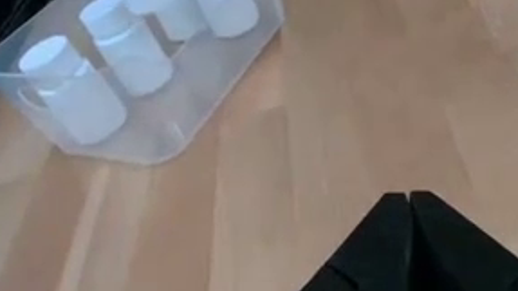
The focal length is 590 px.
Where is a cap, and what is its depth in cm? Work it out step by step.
Position in the image: (51, 60)
Endpoints: (31, 79), (70, 45)
Span in pixels = √((70 − 31)² + (79 − 45)²) = 52 px
Physical span ≈ 3.4 cm
Distance = focal length × physical span ÷ span in pixels = 590 × 3.4 ÷ 52 = 38.6 cm
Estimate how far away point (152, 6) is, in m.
0.395
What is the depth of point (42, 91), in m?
0.383
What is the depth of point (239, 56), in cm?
42.6
